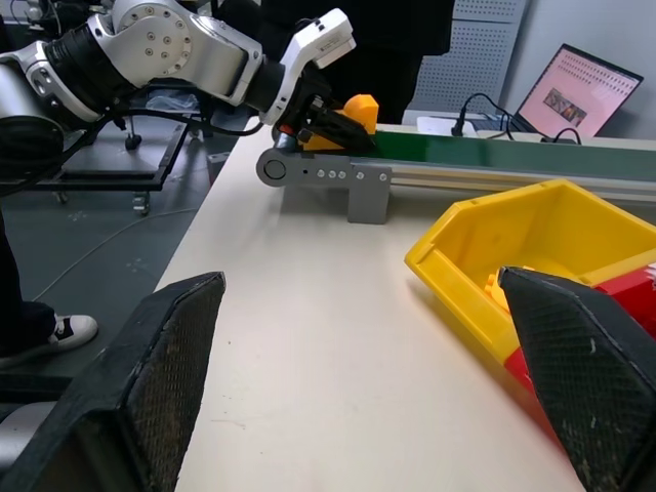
Q: Which one is more distant from the lens: the spot at pixel (78, 332) or the spot at pixel (596, 274)?
A: The spot at pixel (78, 332).
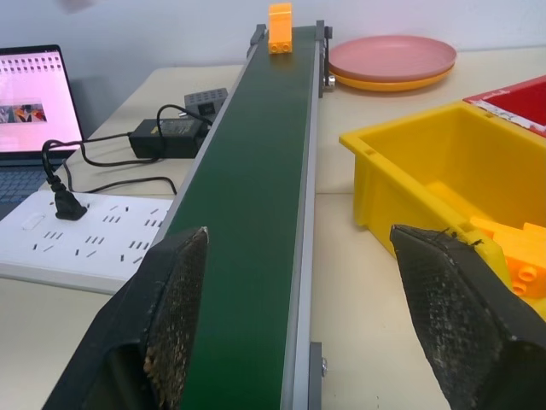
Q: Which one is more distant from the lens: the spot at pixel (415, 278) or the spot at pixel (124, 202)?
A: The spot at pixel (124, 202).
